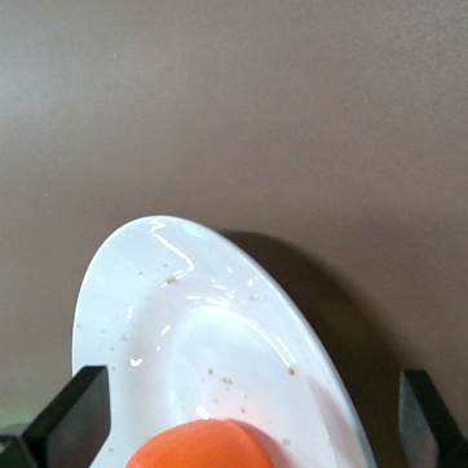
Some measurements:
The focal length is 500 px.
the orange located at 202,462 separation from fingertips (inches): 3
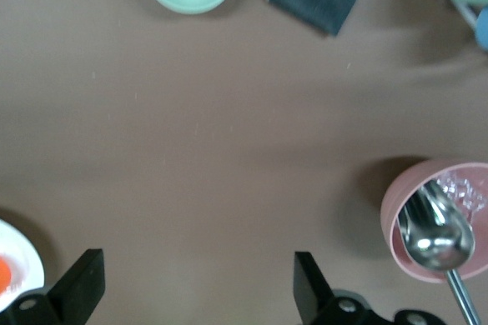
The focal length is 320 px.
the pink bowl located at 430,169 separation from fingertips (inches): 17
